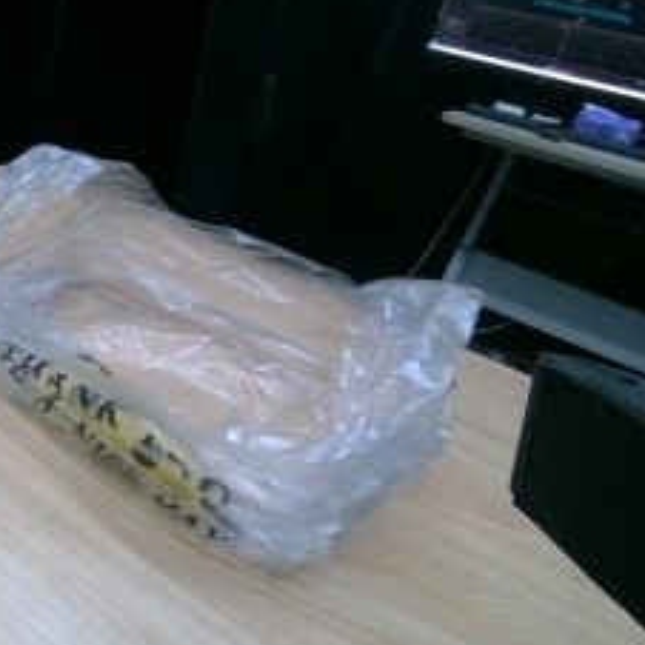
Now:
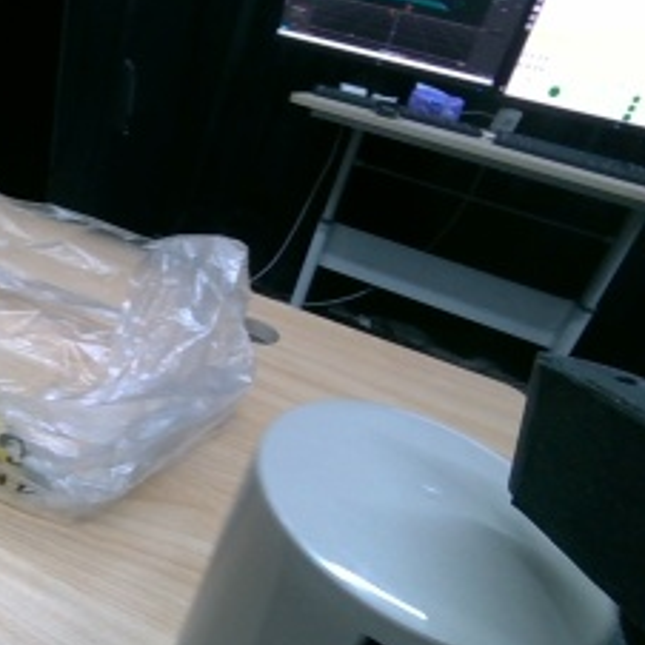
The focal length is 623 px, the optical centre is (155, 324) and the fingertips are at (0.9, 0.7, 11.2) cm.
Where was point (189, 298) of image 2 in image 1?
[417, 350]
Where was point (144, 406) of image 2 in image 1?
[362, 466]
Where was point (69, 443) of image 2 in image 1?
[277, 496]
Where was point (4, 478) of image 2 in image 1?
[195, 520]
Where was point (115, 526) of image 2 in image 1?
[311, 587]
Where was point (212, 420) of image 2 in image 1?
[412, 479]
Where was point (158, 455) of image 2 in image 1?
[363, 515]
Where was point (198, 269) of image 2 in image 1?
[426, 318]
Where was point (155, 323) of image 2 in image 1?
[381, 377]
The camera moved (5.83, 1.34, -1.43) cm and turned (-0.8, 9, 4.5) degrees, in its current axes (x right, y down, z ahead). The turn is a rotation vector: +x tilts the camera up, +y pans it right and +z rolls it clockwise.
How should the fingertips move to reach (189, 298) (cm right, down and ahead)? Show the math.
Match in image 1: (417, 350)
Lens distortion: small
Corrected for the turn = (417, 350) rotated by (0.8, -9, -4.5) degrees = (309, 324)
Disparity in x = 309 − 189 = 120 px
Pixels from centre = 309 − 155 = 154 px
Depth = (focal length × move right − pixels from centre × move ahead) / disparity = (623 × 5.83 − 154 × (-1.43)) / 120 = (3632.09 − (-220.22)) / 120 = 3852.31 / 120 = 32.1 cm
Right of the camera = (x − centre x) × depth / focal length = (189 − 155) × 32.1 / 623 = 1.8 cm
Down from the camera = (y − centre y) × depth / focal length = (298 − 324) × 32.1 / 623 = -1.3 cm
From the fingertips = (right, down, depth) − fingertips = (1.8, -1.3, 32.1) − (0.9, 0.7, 11.2) = (0.9, -2.0, 20.9) cm
Between the fingers? no
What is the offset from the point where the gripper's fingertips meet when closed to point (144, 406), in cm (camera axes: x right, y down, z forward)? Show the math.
Match in image 1: (362, 466)
Lens distortion: small
Corrected for the turn = (362, 466) rotated by (0.8, -9, -4.5) degrees = (267, 439)
Disparity in x = 267 − 144 = 123 px
Pixels from centre = 267 − 155 = 112 px
Depth = (focal length × move right − pixels from centre × move ahead) / disparity = (623 × 5.83 − 112 × (-1.43)) / 123 = (3632.09 − (-160.16)) / 123 = 3792.25 / 123 = 30.8 cm
Right of the camera = (x − centre x) × depth / focal length = (144 − 155) × 30.8 / 623 = -0.5 cm
Down from the camera = (y − centre y) × depth / focal length = (406 − 324) × 30.8 / 623 = 4.1 cm
From the fingertips = (right, down, depth) − fingertips = (-0.5, 4.1, 30.8) − (0.9, 0.7, 11.2) = (-1.4, 3.4, 19.6) cm
Between the fingers? no
